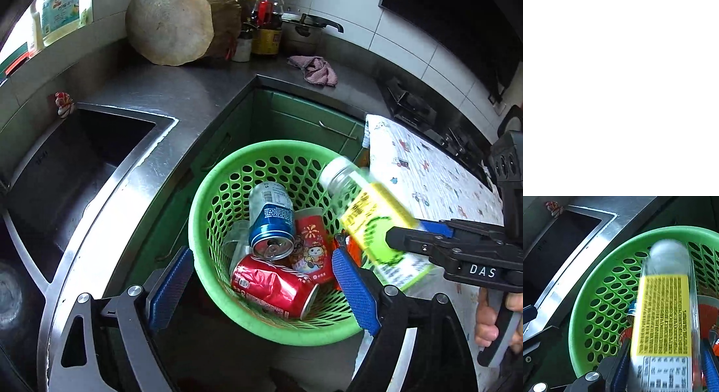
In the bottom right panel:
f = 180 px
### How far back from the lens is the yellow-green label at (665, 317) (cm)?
11.0 centimeters.

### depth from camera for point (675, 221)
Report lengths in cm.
44.5 centimeters.

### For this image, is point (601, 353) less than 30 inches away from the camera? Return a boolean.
True

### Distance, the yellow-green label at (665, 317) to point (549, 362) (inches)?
15.8 inches.

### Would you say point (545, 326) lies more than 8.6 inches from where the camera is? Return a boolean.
True

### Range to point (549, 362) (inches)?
16.2 inches.

